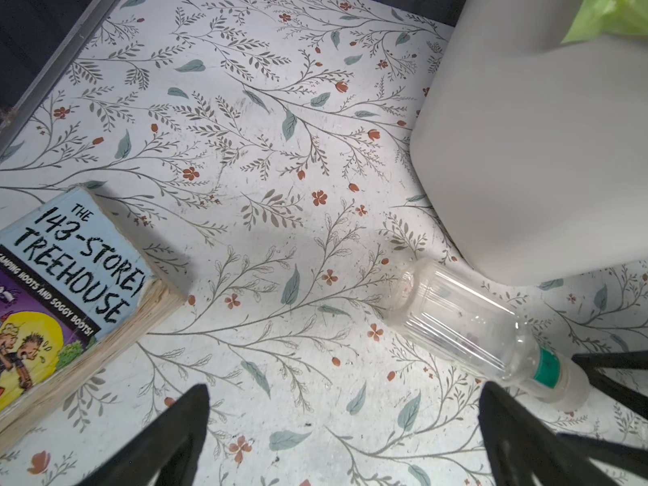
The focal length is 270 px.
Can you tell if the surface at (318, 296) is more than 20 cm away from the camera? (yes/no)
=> yes
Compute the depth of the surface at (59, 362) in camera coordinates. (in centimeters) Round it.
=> 19 cm
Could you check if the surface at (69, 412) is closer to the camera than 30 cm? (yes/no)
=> yes
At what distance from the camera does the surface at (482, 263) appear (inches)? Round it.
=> 9 in
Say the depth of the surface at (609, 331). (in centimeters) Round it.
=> 26 cm
